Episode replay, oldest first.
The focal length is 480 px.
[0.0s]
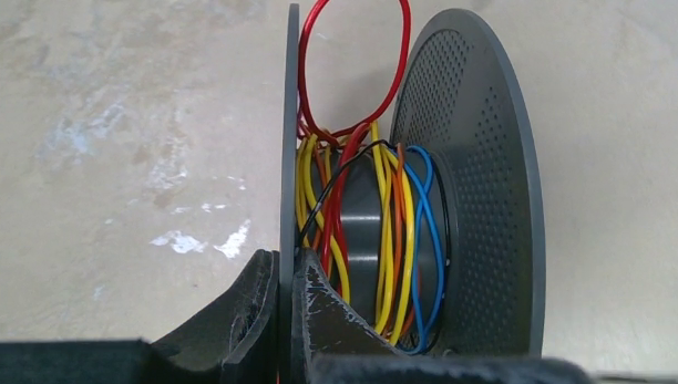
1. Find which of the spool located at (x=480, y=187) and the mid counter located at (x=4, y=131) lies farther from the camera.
mid counter
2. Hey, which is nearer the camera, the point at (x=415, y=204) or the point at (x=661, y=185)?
point at (x=415, y=204)
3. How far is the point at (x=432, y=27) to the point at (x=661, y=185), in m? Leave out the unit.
0.216
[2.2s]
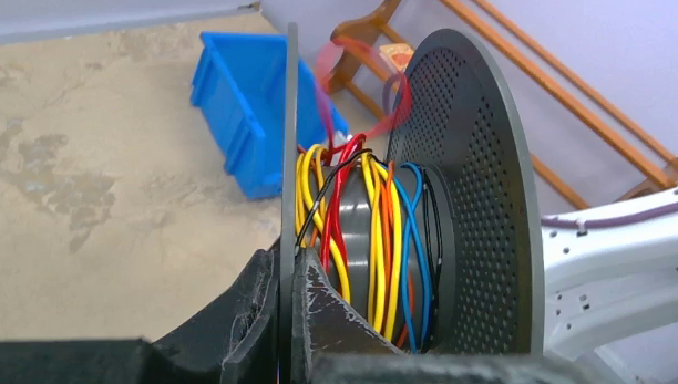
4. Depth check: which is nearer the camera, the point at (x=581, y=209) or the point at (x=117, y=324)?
point at (x=117, y=324)
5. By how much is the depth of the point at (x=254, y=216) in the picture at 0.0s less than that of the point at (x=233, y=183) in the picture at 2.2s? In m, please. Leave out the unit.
0.337
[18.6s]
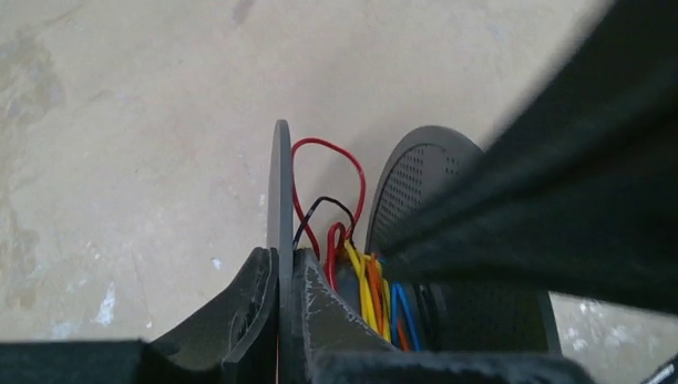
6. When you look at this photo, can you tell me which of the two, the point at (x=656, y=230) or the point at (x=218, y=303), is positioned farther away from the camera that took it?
point at (x=218, y=303)
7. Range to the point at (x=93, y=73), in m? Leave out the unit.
0.361
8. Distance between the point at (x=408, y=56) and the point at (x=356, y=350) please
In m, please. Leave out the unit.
0.302
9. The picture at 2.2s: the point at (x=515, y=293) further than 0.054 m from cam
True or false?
true
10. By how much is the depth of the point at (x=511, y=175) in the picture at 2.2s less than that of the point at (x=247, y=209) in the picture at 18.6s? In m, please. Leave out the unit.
0.200
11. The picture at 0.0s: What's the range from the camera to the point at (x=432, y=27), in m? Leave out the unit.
0.193
